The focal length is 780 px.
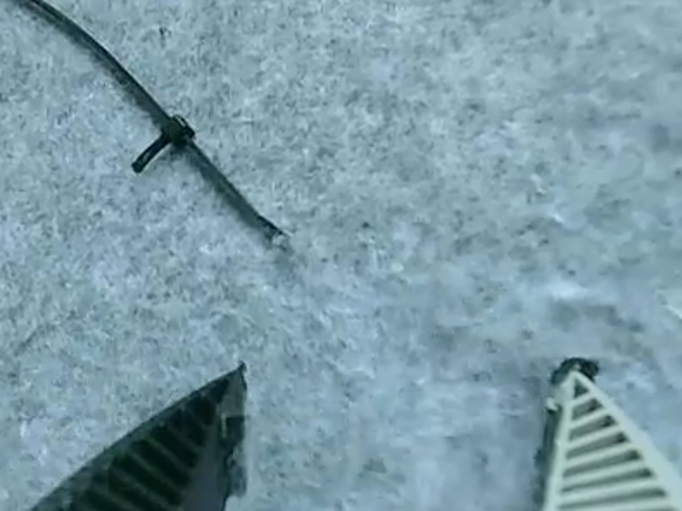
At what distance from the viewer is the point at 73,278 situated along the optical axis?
0.155m

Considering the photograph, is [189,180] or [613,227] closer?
[613,227]

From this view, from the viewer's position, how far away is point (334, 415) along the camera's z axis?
0.439 feet

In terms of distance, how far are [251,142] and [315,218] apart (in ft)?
0.069

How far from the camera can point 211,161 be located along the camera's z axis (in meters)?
0.152

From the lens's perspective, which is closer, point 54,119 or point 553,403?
point 553,403

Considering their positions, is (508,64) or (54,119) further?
(54,119)

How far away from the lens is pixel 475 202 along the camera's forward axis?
13.6cm

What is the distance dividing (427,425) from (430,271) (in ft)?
0.085

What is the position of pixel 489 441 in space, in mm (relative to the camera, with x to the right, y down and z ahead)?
(23, 30, 126)

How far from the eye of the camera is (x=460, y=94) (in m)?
0.140

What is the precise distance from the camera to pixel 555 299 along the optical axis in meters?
0.129

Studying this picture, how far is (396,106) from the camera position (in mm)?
143

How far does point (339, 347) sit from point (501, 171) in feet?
0.134

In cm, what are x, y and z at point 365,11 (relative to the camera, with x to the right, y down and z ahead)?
(0.4, -4.6, 14.9)

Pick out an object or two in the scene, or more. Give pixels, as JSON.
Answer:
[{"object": "thin black cable tie", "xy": [176, 132]}]

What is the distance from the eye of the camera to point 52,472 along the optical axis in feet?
0.477

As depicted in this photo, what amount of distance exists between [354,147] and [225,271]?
0.033 metres
